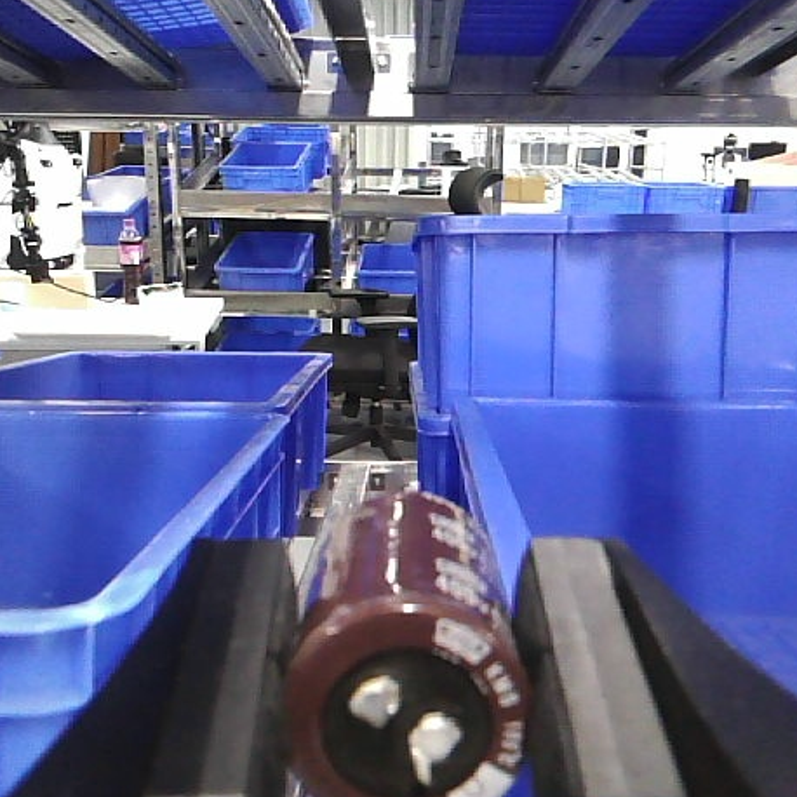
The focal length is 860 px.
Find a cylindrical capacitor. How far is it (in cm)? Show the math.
Location: (420, 587)
Edges: (296, 650), (517, 650)
Apparent span = 517 - 296 = 221 px
Actual span ≈ 2.6 cm
Depth = focal length × actual span / apparent span = 860 × 2.6 / 221 = 10.1 cm
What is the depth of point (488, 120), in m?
0.976
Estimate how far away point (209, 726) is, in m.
0.079
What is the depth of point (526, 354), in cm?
68.6
